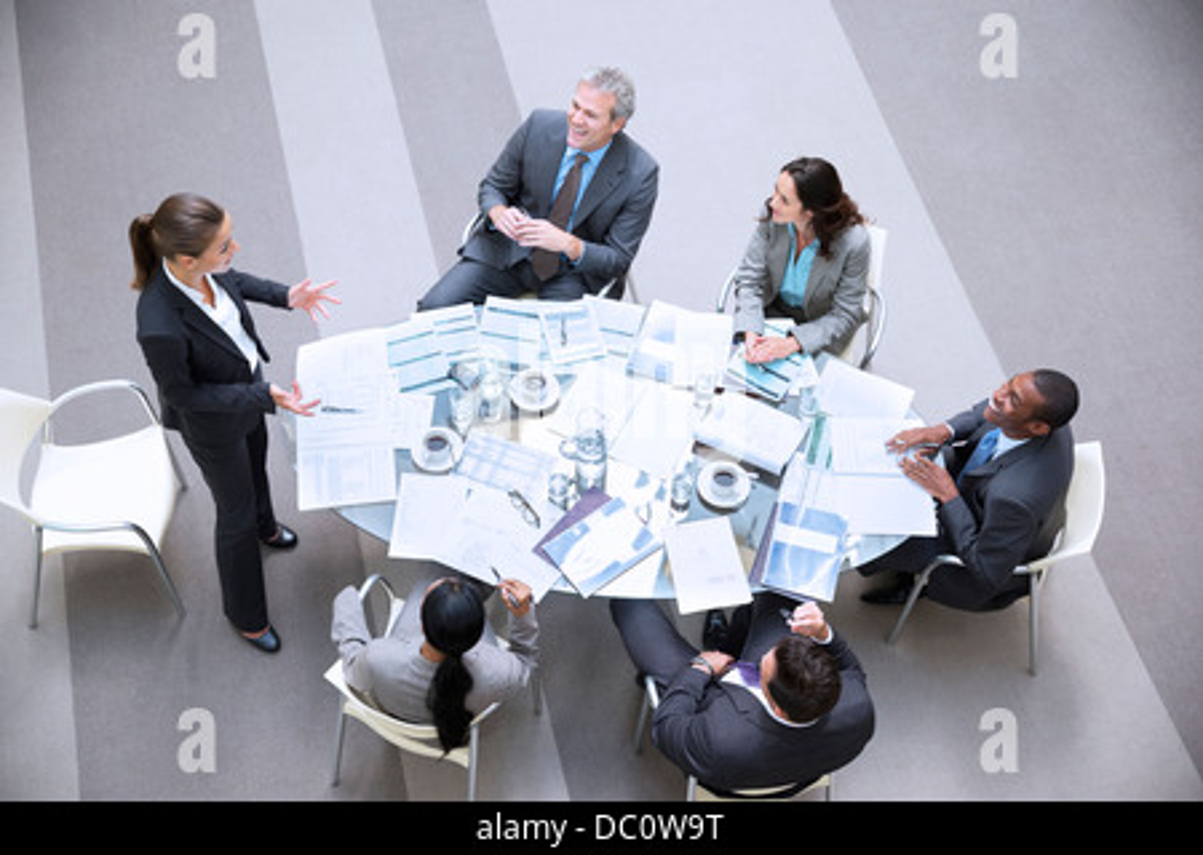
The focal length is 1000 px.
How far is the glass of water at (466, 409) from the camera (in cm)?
332.8
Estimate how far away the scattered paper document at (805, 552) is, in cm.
315.2
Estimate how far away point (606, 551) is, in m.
3.123
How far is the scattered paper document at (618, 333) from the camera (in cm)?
367.7
